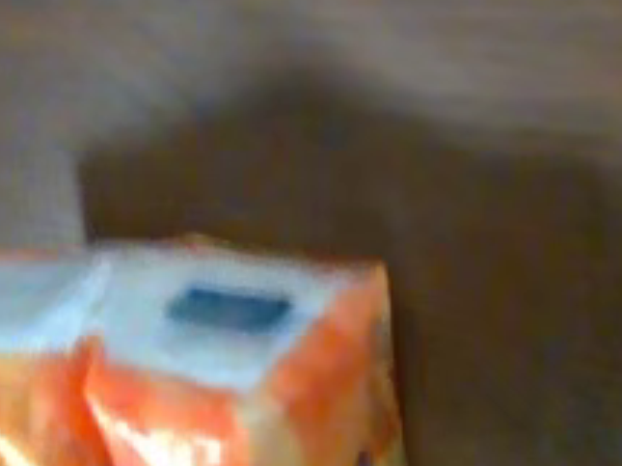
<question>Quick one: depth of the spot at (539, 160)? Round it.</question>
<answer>It's 8 cm away.</answer>
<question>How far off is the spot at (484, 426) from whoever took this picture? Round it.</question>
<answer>The depth is 9 cm.</answer>
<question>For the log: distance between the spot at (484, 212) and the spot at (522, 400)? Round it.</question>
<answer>Somewhere around 2 cm.</answer>
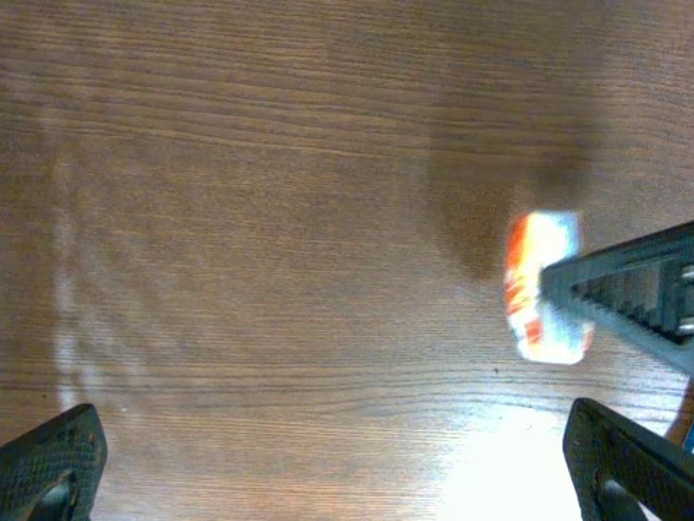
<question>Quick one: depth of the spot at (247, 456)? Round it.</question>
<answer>It's 32 cm away.</answer>
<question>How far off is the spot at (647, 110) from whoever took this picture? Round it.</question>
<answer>The depth is 28 cm.</answer>
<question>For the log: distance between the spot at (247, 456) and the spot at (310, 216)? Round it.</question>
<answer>Somewhere around 17 cm.</answer>
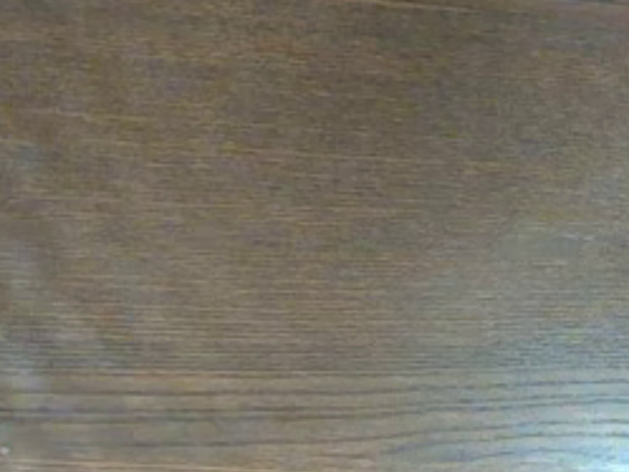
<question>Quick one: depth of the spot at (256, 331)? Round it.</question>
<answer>It's 31 cm away.</answer>
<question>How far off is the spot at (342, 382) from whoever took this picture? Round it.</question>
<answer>The depth is 31 cm.</answer>
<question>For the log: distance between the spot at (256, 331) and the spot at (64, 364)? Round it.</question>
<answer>Somewhere around 7 cm.</answer>
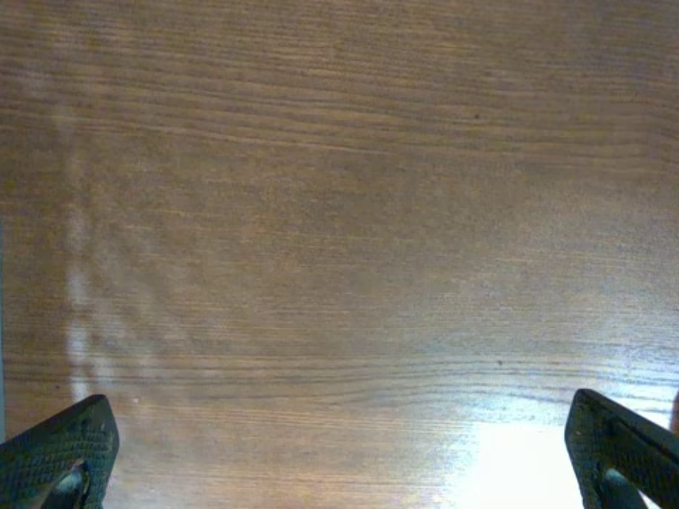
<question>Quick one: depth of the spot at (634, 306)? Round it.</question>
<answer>It's 30 cm away.</answer>
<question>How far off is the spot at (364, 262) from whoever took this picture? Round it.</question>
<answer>The depth is 29 cm.</answer>
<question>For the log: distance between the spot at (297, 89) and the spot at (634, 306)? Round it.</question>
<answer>Somewhere around 26 cm.</answer>
